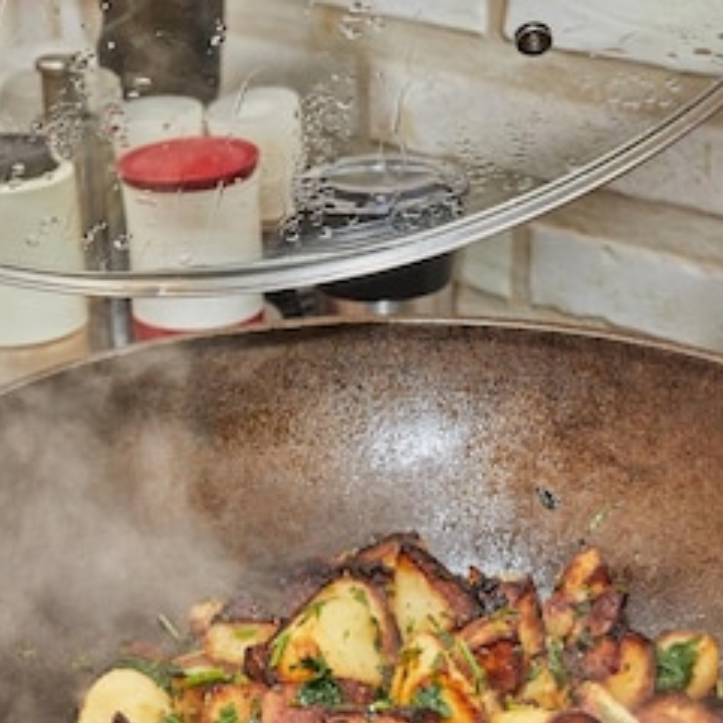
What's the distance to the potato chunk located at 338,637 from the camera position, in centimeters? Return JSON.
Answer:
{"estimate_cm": 95.9}
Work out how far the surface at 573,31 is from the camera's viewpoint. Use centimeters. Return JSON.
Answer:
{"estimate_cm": 96.9}
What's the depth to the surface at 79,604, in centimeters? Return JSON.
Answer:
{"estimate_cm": 101.6}
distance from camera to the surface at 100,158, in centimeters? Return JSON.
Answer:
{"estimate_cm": 94.3}
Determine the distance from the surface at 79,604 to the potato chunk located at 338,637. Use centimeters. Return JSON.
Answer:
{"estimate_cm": 9.6}
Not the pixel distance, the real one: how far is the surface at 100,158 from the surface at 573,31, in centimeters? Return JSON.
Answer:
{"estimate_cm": 13.8}
